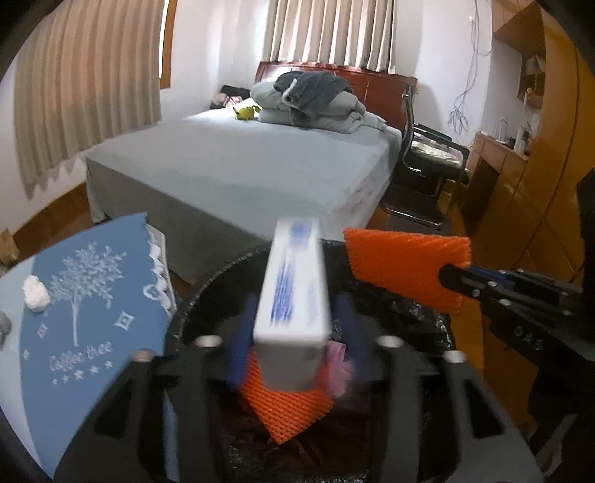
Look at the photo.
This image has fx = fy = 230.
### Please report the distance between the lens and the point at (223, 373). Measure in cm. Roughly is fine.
Close to 7 centimeters.

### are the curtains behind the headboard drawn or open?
drawn

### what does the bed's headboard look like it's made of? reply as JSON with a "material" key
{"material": "wood"}

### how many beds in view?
just one

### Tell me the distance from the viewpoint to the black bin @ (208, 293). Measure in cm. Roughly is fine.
Maybe 26 centimeters.

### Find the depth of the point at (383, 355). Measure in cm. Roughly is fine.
Its depth is about 7 centimeters.

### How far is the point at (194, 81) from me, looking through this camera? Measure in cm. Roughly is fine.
I'd estimate 198 centimeters.

